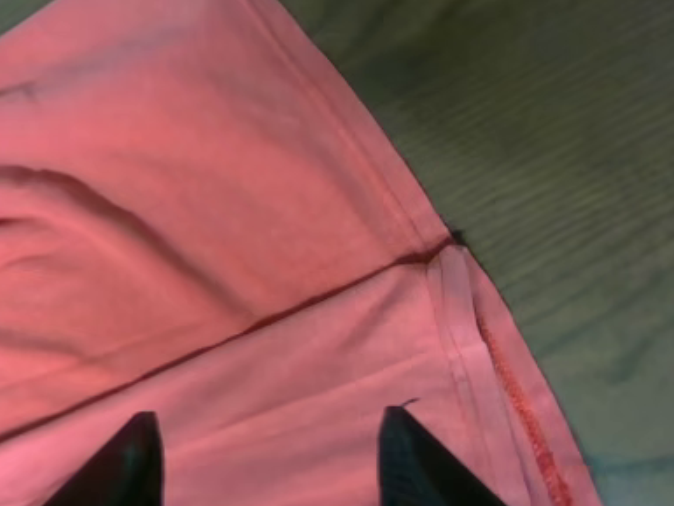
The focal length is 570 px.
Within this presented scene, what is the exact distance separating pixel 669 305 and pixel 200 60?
0.244m

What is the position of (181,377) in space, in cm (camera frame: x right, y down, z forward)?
(-7.8, 6.2, 27.9)

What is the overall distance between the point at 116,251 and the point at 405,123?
159 millimetres

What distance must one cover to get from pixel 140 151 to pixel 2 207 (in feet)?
0.285

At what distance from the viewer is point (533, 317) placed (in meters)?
0.265

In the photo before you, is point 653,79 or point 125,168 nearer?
point 653,79

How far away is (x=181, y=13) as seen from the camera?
28.6 cm

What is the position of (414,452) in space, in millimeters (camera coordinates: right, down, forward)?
(10, 27, 78)

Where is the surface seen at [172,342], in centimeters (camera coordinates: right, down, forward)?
(-8.4, 4.6, 28.2)

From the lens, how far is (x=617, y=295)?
10.28 inches

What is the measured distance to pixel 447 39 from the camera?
273 mm

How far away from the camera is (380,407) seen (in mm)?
269

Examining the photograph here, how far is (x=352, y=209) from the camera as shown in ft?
0.901

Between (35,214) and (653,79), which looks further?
(35,214)

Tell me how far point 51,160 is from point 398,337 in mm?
204

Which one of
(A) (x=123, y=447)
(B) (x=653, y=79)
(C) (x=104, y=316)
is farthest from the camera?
(C) (x=104, y=316)

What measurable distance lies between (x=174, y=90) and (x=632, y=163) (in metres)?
0.218

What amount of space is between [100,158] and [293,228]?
111mm

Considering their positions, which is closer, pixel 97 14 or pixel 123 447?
pixel 123 447

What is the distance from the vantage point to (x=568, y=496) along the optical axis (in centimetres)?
25.9

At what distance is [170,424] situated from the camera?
27.9cm

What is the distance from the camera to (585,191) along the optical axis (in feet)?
0.866

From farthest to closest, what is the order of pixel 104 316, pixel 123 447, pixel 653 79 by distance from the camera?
pixel 104 316
pixel 653 79
pixel 123 447
